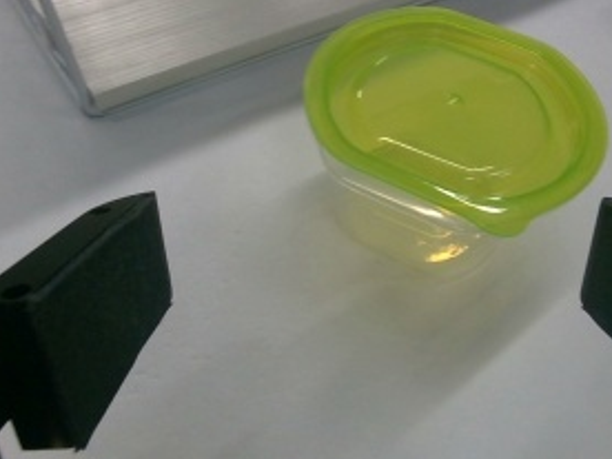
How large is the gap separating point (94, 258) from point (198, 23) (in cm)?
21.8

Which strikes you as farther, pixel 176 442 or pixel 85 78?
pixel 85 78

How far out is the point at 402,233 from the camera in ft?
0.666

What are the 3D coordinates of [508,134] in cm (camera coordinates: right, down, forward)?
(7.1, -3.3, 16.2)

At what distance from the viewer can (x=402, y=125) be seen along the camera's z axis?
163mm

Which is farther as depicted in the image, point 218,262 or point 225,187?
point 225,187

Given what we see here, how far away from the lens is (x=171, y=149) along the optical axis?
0.741ft

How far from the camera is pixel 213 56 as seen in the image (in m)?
0.247

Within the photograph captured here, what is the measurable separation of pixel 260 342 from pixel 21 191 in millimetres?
122

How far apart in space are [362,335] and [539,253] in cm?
8.9

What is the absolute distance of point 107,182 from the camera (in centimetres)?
21.3

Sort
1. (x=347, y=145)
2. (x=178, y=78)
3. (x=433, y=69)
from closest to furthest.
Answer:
(x=347, y=145) < (x=433, y=69) < (x=178, y=78)

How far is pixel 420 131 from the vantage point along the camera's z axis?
6.37 inches

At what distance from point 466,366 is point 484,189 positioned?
66 millimetres

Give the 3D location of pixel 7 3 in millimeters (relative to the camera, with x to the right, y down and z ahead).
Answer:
(-169, -129, 287)

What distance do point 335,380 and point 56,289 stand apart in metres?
0.114

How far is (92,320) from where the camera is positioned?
0.077 meters

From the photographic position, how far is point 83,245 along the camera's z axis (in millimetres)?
79

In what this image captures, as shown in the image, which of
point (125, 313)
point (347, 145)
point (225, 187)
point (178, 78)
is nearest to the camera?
point (125, 313)

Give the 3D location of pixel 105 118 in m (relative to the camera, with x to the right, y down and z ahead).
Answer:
(-0.094, -0.053, 0.235)

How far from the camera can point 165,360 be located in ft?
0.550

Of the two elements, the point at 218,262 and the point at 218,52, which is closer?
the point at 218,262

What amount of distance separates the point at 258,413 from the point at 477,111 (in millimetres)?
128
